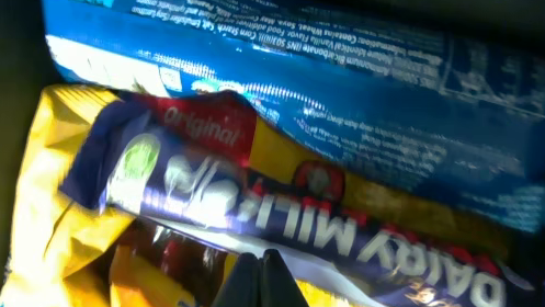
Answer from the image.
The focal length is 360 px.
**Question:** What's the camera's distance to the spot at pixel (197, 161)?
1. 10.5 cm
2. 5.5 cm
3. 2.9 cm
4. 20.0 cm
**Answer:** 1.

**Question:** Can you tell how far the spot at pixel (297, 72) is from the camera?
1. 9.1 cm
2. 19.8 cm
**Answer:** 1.

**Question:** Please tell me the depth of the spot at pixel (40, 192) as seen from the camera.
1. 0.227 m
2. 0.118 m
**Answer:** 2.

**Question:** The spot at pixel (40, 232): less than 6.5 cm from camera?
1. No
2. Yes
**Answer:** 1.

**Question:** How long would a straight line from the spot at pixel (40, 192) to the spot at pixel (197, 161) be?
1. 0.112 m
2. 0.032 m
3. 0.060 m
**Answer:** 3.

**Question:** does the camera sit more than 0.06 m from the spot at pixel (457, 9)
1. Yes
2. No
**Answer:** 1.

